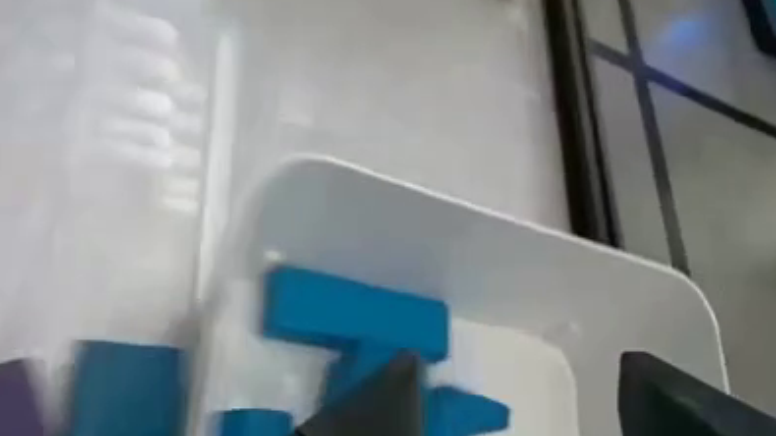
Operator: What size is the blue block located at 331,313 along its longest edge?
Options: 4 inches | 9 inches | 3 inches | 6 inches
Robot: 3 inches
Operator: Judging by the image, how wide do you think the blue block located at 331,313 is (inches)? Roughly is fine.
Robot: 1 inch
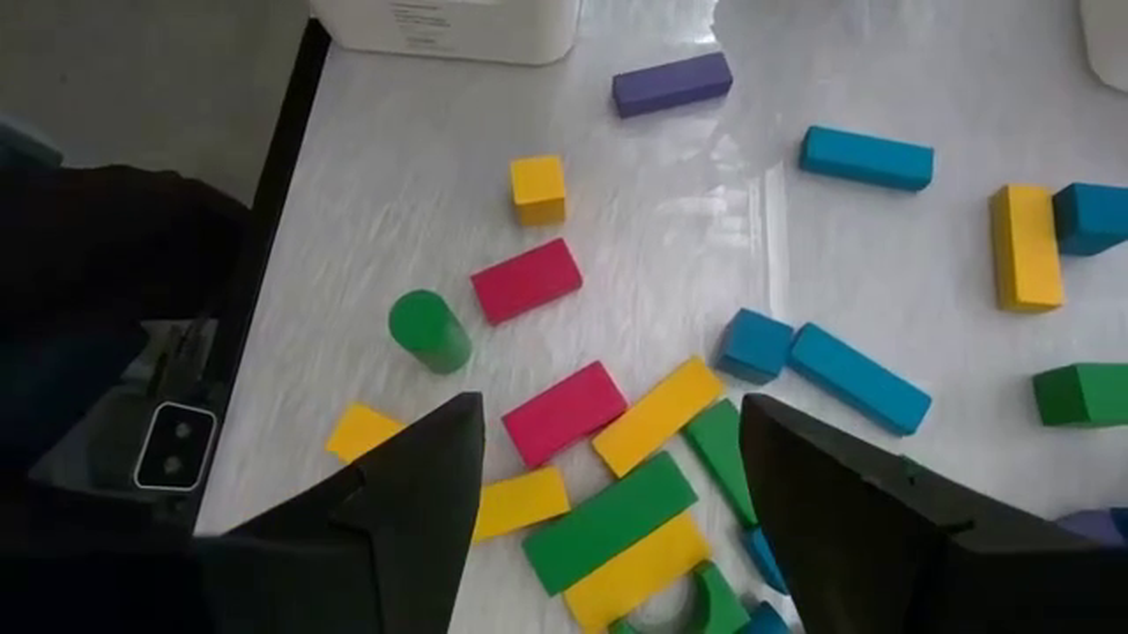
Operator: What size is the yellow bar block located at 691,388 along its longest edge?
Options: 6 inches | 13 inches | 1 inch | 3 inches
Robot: 3 inches
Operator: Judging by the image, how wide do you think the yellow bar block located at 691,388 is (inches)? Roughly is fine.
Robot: 1 inch
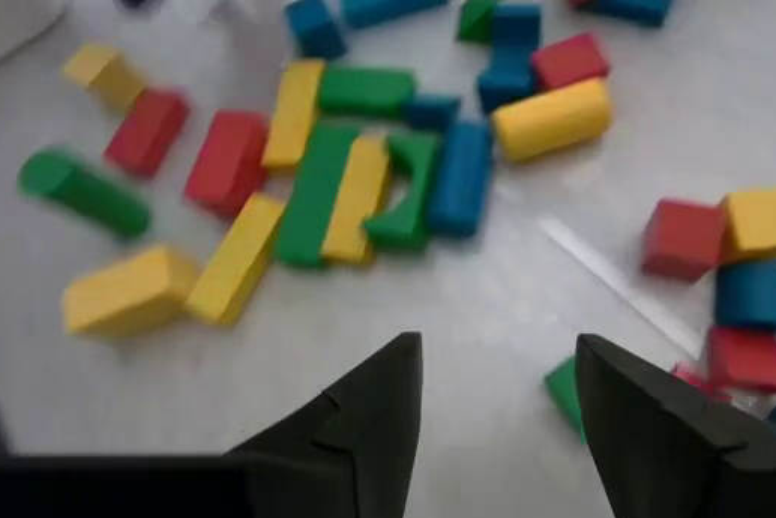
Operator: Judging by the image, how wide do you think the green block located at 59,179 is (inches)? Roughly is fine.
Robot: 1 inch
